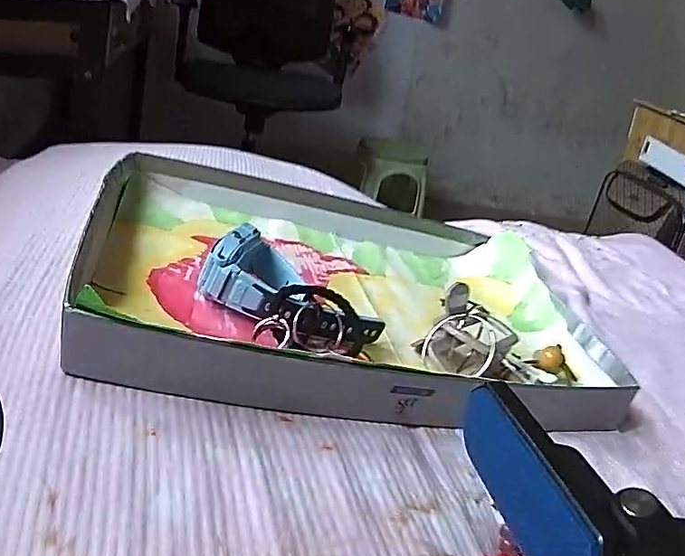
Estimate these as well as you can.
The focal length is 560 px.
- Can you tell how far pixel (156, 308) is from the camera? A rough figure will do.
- 294 millimetres.
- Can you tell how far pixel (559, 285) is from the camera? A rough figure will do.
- 612 millimetres.
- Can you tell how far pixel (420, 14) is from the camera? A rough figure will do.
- 2126 millimetres.
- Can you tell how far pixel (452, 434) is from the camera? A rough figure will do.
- 292 millimetres.
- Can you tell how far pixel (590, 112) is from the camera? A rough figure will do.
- 2515 millimetres.
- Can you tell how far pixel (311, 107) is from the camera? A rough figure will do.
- 1581 millimetres.
